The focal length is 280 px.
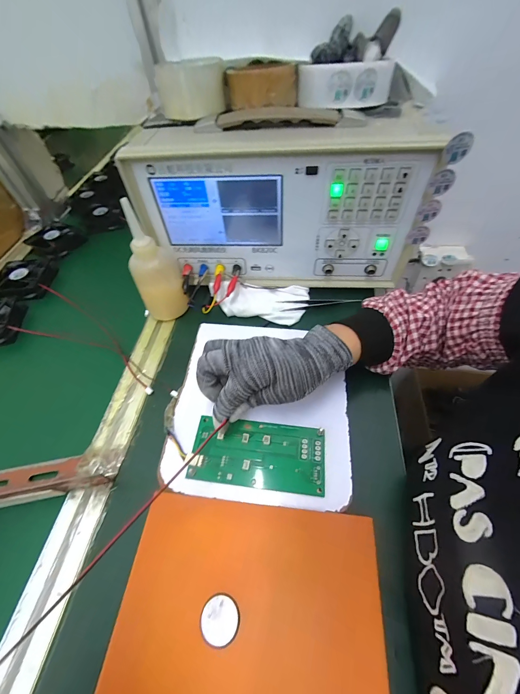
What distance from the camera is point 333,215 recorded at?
343 millimetres

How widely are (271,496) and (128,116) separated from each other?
1.906ft

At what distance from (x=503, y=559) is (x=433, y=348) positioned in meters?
0.218

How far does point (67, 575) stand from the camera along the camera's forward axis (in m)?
0.254

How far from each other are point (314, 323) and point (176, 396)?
21.5 cm

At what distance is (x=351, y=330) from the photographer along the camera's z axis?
0.303 meters

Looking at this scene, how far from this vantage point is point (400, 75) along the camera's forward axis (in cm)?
35.6

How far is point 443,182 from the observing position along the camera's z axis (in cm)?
29.9

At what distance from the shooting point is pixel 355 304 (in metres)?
0.414

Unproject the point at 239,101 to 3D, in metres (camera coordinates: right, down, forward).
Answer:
(-0.024, -0.292, 0.338)

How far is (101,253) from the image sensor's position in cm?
59.3

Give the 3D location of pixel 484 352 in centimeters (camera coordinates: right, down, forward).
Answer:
(23.2, 0.6, 29.4)

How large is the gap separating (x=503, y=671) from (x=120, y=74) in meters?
0.689

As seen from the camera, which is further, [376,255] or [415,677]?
[376,255]

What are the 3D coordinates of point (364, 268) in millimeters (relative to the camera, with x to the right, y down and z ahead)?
(148, -112, 403)

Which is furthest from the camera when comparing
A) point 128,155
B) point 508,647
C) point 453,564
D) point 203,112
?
point 203,112

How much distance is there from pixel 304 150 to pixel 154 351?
30.2cm

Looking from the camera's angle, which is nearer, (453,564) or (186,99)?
(453,564)

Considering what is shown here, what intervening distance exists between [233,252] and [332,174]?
159 millimetres

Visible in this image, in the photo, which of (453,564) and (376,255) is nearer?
(453,564)

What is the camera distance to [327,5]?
330 millimetres

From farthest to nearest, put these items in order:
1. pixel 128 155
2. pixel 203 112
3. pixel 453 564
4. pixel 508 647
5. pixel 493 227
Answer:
pixel 493 227 → pixel 203 112 → pixel 128 155 → pixel 453 564 → pixel 508 647

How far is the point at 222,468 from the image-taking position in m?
0.285
